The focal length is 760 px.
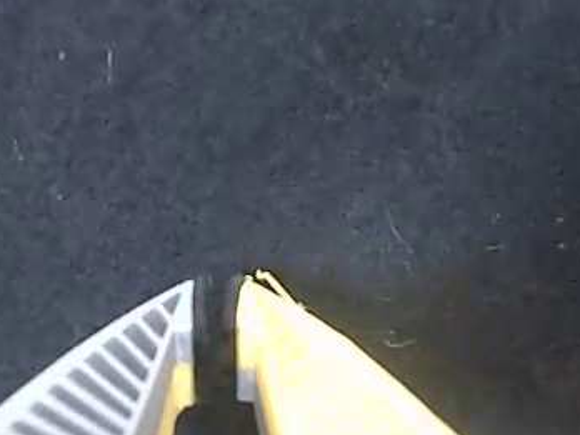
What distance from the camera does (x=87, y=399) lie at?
9.7cm

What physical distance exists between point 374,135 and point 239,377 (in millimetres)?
47

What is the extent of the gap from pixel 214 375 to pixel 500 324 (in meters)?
0.052

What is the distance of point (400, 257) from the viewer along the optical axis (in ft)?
0.444

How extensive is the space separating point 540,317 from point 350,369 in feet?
0.161

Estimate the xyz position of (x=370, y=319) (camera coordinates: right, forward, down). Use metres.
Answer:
(0.014, 0.136, 0.018)

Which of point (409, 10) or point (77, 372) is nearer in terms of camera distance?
point (77, 372)

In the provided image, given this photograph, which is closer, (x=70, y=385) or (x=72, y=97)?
(x=70, y=385)

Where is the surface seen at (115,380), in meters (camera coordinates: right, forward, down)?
(-0.024, 0.102, 0.022)

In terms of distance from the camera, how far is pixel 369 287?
0.135 metres

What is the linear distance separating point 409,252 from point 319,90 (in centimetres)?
3.3

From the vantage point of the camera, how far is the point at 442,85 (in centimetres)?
13.2

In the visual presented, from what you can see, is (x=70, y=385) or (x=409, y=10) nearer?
(x=70, y=385)

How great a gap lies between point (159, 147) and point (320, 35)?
0.110 ft

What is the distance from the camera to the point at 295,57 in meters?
0.128

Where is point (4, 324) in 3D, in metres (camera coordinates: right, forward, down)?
(-0.049, 0.129, 0.018)

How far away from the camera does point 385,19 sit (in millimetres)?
129

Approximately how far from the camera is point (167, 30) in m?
0.125

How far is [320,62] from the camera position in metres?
0.129

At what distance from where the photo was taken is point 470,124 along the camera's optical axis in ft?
0.439
